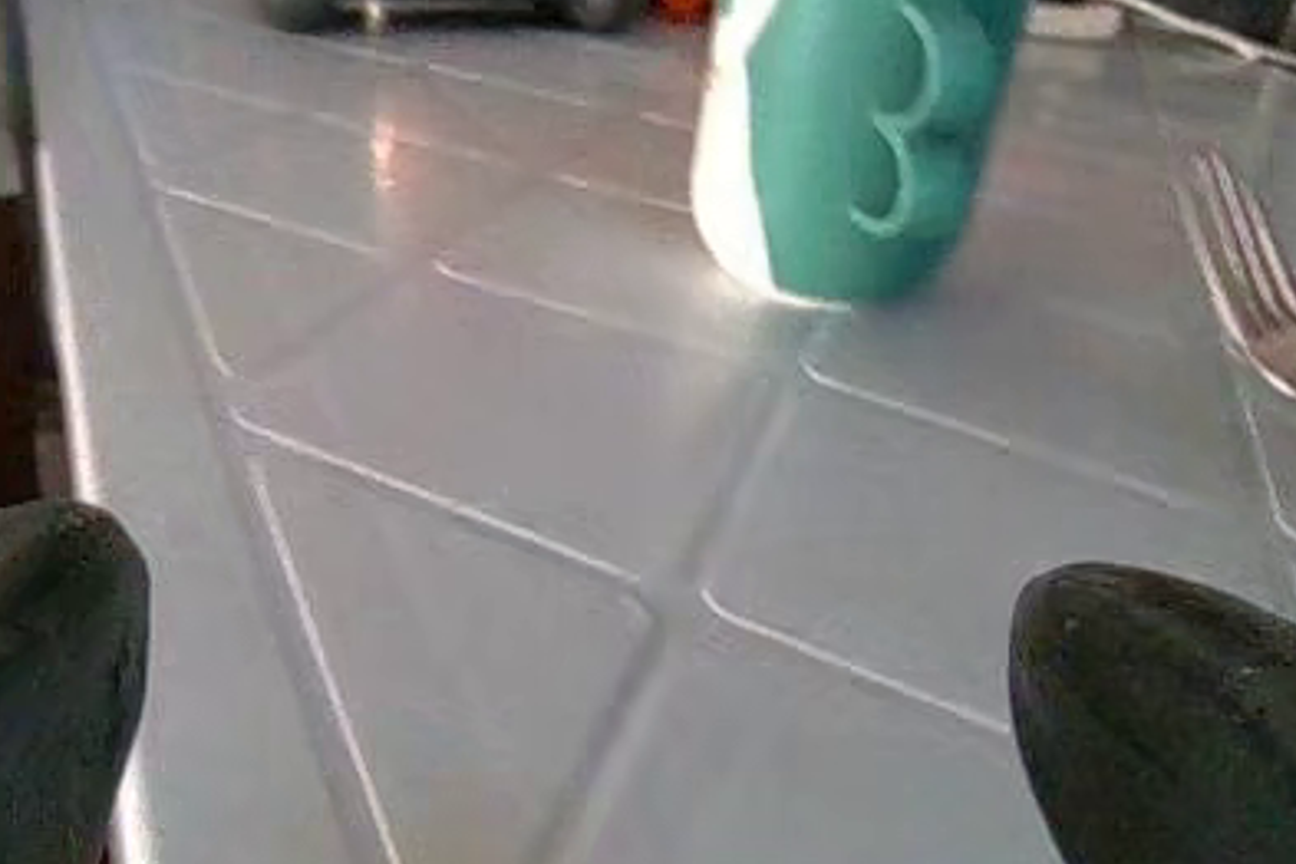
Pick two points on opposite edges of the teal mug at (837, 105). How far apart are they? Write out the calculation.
True size ~ 7.1 cm
Edges: (711, 79), (989, 137)
Apparent size = sqrt((989 - 711)**2 + (137 - 79)**2) = 284 px
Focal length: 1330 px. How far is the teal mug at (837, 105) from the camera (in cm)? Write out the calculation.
Depth = focal length * true size / apparent size = 1330 * 7.1 / 284 = 33.2 cm
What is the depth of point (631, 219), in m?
0.419
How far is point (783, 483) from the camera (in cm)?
28.1
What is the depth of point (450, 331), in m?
0.336
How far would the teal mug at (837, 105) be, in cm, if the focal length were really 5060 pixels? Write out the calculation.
Depth = focal length * true size / apparent size = 5060 * 7.1 / 284 = 126.5 cm
